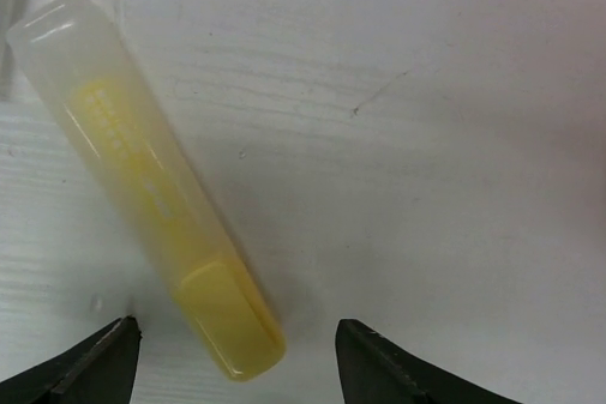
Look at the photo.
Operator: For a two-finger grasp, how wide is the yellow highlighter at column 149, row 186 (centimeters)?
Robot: 2.4cm
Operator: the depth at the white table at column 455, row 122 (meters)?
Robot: 0.144m
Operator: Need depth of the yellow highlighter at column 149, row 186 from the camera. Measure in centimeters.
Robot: 13.1cm
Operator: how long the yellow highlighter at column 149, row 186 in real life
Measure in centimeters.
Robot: 12.1cm
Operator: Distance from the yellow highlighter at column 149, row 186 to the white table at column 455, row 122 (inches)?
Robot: 3.7in
